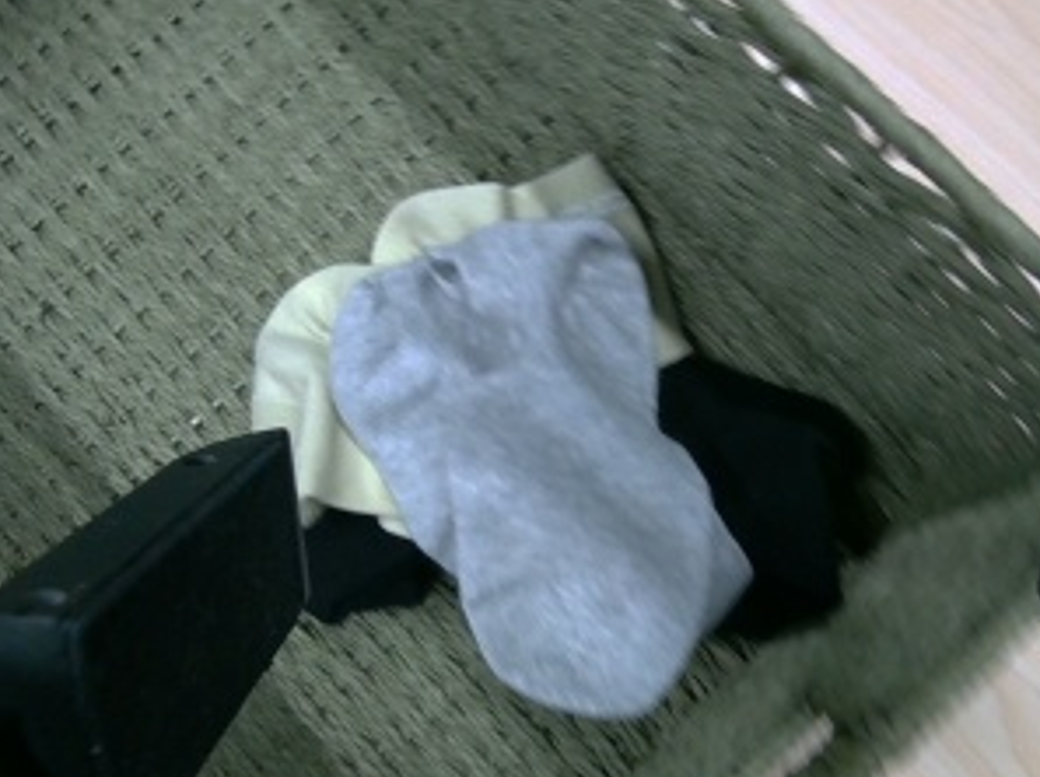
To slide the basket at (141,148) away from the centre of the photo, which side of it should I push, left or right? Right
To hold on to the basket at (141,148) for as long as possible while panning, which way should the camera go, left or right? Left
